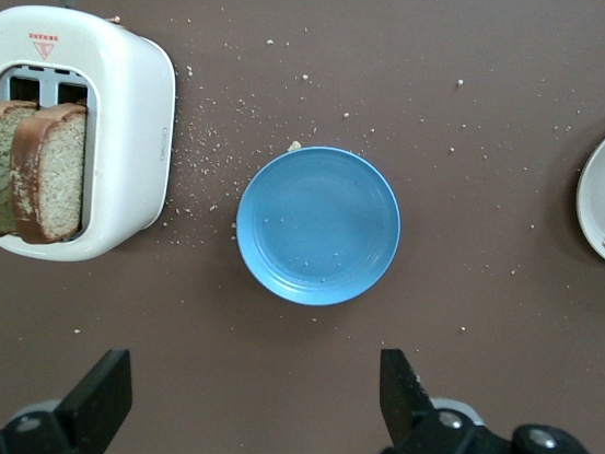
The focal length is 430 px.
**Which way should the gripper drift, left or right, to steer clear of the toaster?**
right

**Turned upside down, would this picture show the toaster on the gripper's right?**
yes

